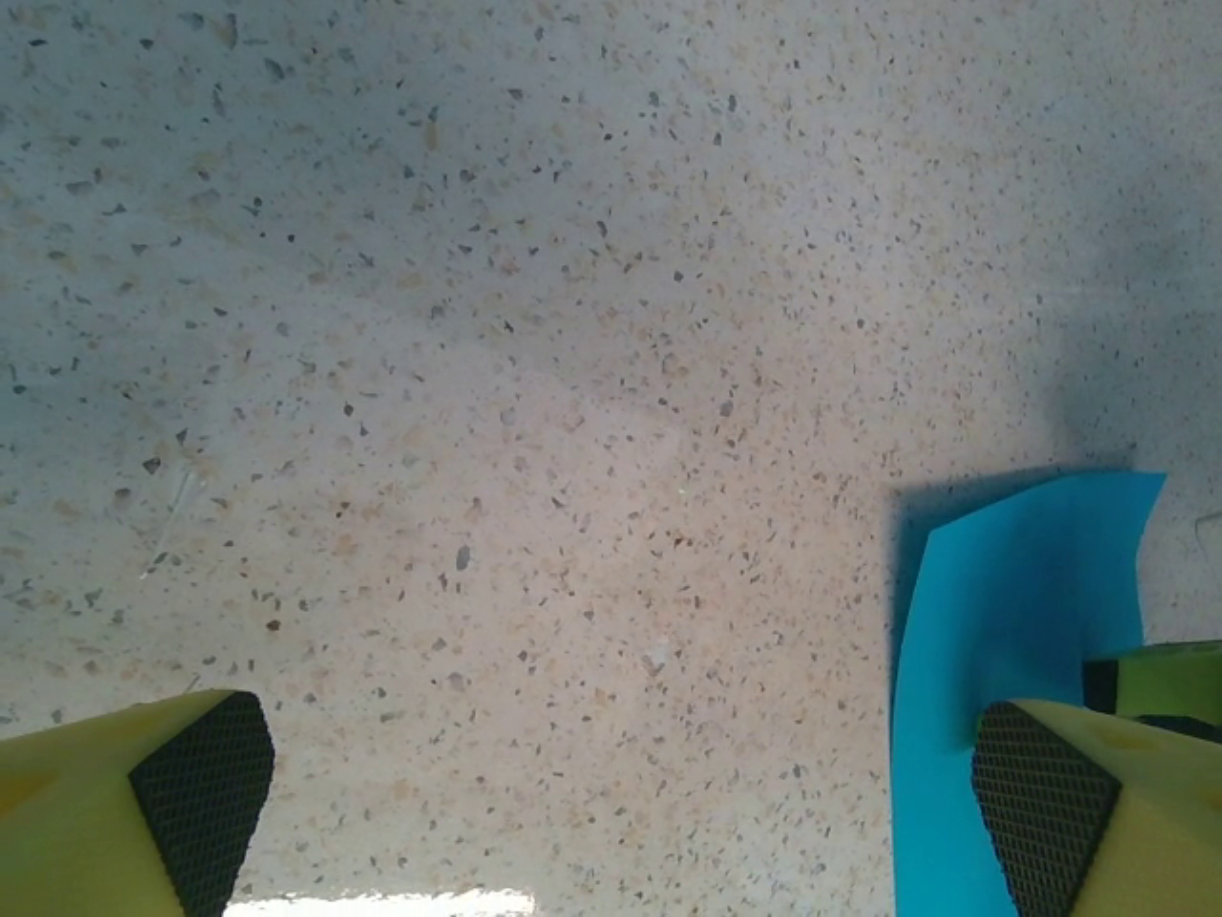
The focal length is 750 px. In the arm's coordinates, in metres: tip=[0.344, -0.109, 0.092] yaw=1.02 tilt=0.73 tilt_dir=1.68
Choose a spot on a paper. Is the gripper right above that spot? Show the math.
Paper: at (1024, 593)
Where the gripper would land: (402, 599)
Error right in the image ~ 0.254 m
Error up in the image ~ -0.032 m
Image right, in the arm's axes = (cos(yaw), sin(yaw)) = (cos(1.02), sin(1.02)) = (0.523, 0.852)
Image up, in the arm's axes = (-sin(yaw), cos(yaw)) = (-0.852, 0.523)
Move = error right * image right + error up * image up = 0.254 * (0.523, 0.852) + (-0.032) * (-0.852, 0.523) = (0.160, 0.200) m
New position = tip + move = (0.344, -0.109) + (0.160, 0.200) = (0.504, 0.091) m
Length of the move = sqrt(0.160**2 + 0.200**2) = 0.256 m
Lined up (within 0.02 m)? 0.256 >= 0.02, so no
